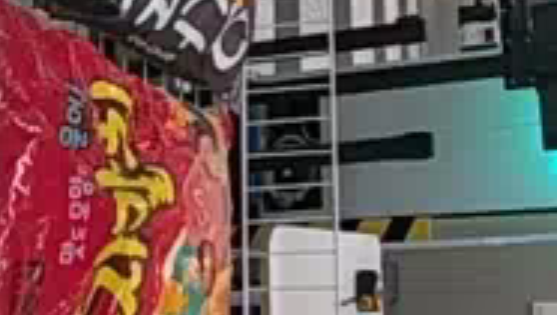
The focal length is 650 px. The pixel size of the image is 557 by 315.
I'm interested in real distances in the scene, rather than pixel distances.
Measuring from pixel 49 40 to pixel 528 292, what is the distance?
1926 mm

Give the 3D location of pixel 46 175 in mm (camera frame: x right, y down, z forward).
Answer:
(-97, 8, 294)

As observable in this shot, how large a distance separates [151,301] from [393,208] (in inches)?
74.27

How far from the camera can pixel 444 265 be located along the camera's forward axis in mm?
2077

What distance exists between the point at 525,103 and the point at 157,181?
194.5 centimetres

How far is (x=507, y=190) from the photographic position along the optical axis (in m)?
2.045

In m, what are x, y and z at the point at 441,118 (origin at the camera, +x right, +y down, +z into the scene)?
(0.561, -0.133, 2.176)

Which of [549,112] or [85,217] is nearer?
[85,217]

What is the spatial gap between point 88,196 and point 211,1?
17.1cm

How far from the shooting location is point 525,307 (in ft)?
6.388

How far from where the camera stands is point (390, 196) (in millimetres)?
2194

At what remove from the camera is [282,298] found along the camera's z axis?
39.32 inches

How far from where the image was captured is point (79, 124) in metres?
0.314

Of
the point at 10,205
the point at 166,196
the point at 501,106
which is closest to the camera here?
the point at 10,205

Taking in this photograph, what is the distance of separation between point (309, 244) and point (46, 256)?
780 mm

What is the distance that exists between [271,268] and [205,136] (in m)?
0.560

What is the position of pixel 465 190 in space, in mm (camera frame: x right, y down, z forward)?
(624, 110, 2098)

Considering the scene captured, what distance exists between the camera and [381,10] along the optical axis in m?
5.204

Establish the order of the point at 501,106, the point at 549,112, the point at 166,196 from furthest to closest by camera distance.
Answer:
1. the point at 501,106
2. the point at 549,112
3. the point at 166,196

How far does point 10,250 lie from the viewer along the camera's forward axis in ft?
0.913

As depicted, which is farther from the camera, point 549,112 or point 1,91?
point 549,112

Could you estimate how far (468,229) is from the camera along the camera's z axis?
2089 mm
